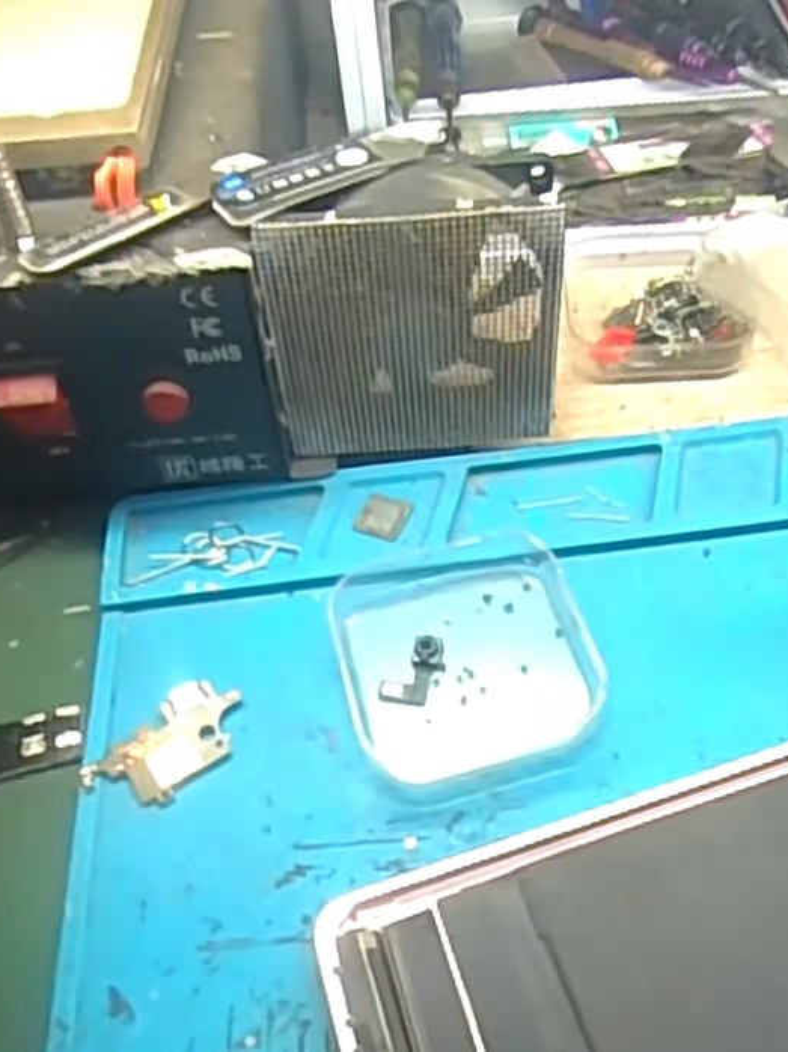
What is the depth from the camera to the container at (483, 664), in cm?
26.7
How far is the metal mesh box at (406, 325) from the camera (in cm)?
29.6
